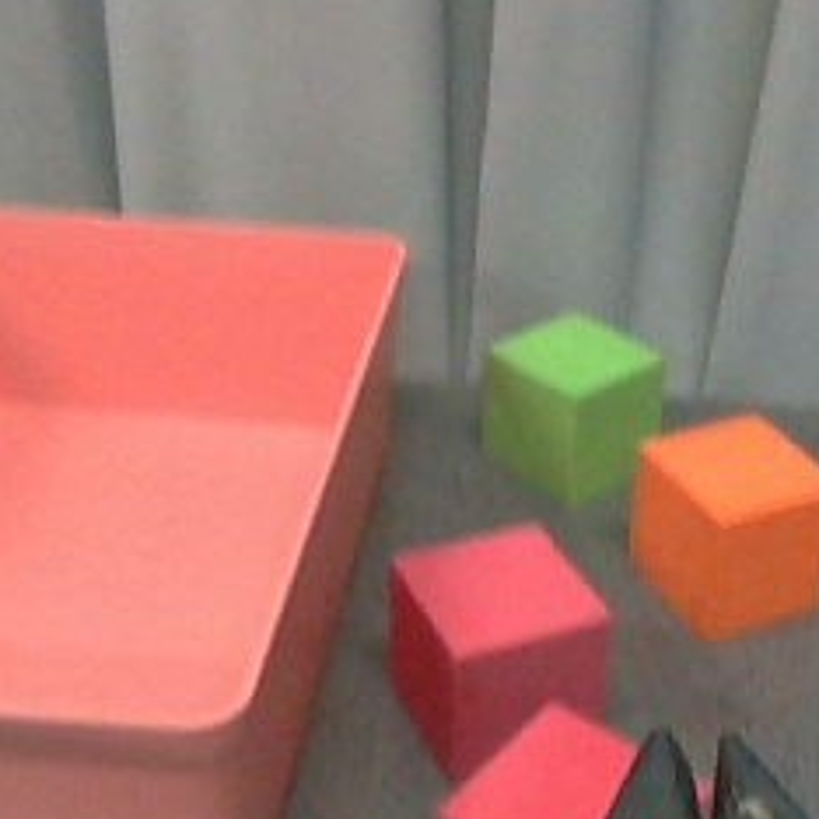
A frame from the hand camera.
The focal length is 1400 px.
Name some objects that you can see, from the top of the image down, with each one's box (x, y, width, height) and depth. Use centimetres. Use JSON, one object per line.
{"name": "green cube", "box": [483, 312, 182, 192], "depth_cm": 61.2}
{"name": "pink cube", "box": [388, 522, 221, 258], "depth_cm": 46.5}

